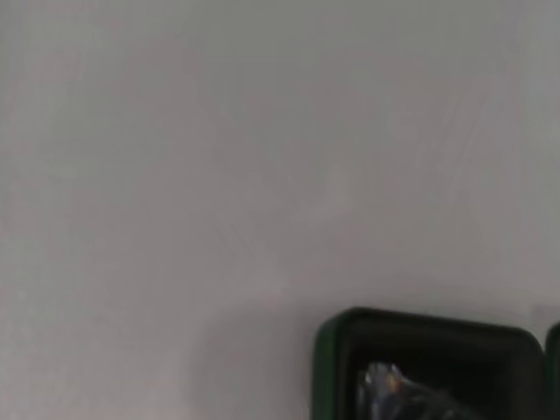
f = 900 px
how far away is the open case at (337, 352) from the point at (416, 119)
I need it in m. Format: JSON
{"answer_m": 0.081}
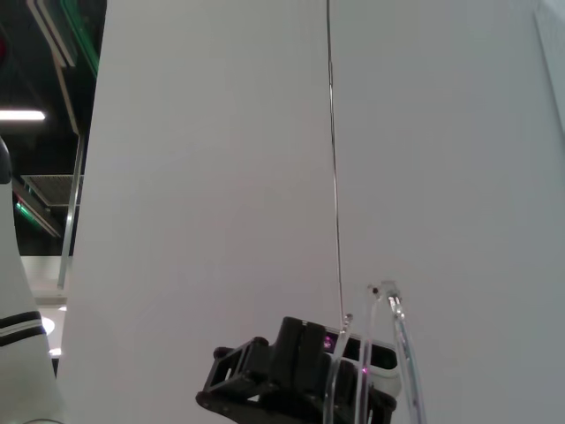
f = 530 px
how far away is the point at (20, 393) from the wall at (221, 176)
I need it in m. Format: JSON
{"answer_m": 0.474}
